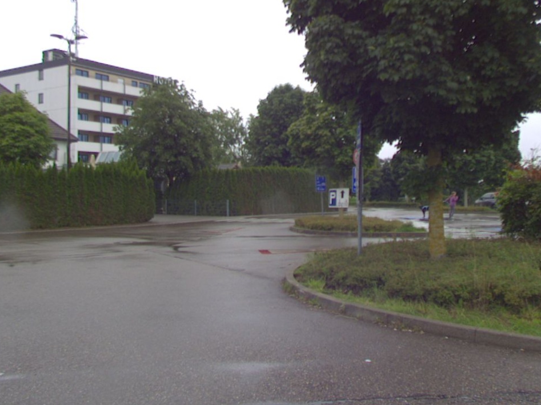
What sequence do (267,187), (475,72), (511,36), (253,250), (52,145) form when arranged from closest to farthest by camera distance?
(475,72), (511,36), (253,250), (52,145), (267,187)

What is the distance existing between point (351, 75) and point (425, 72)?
1.01 metres

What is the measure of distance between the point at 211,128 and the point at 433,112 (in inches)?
1232

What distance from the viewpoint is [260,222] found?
37.0 metres

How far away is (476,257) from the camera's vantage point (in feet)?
26.1

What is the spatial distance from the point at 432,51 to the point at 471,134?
1726 mm

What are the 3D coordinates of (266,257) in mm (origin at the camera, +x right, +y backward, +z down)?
(-94, -12920, 1206)

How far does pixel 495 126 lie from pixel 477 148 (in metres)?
0.46

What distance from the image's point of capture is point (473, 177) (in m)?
39.8

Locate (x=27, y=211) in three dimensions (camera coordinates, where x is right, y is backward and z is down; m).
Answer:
(-11.14, -26.12, 0.41)

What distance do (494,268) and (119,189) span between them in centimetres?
2431

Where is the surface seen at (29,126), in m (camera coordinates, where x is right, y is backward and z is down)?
(-12.76, -30.02, -3.93)

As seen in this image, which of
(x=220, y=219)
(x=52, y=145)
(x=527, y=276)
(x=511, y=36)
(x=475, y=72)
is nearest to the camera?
(x=527, y=276)

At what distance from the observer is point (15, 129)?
27666mm

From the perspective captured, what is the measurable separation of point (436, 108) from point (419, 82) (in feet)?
2.02

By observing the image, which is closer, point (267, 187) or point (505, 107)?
point (505, 107)

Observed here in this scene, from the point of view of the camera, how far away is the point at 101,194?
93.0ft

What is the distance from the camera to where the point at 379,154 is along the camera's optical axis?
22.5 meters

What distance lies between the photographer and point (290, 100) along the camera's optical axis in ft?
164

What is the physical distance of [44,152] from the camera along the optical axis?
94.7ft

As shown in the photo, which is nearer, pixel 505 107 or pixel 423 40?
pixel 423 40

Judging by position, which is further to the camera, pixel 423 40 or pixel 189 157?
pixel 189 157

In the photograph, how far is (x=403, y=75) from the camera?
21.3 feet
